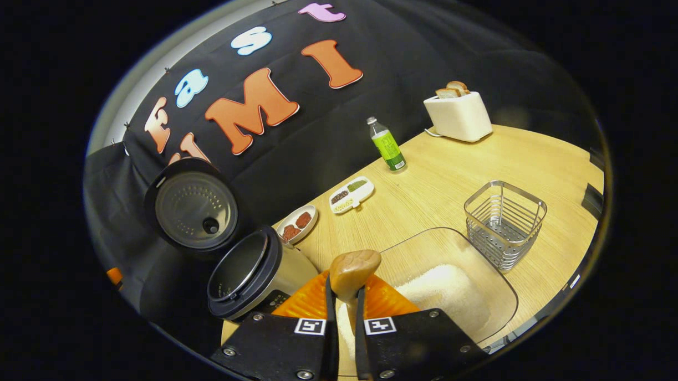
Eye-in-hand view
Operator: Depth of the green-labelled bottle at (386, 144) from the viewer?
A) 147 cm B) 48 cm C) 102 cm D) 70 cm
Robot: B
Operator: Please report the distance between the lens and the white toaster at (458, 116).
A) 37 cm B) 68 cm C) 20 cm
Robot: A
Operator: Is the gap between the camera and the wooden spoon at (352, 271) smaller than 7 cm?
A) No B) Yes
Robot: A
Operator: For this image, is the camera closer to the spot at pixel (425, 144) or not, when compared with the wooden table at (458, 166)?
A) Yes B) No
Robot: B
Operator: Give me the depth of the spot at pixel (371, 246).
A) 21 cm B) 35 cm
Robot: B
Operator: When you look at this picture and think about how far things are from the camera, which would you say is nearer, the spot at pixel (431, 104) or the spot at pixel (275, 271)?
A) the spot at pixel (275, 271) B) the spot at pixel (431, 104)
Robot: A
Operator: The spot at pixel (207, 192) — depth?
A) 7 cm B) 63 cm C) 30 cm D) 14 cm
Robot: C
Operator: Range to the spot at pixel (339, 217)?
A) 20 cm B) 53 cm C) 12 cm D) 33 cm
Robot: B
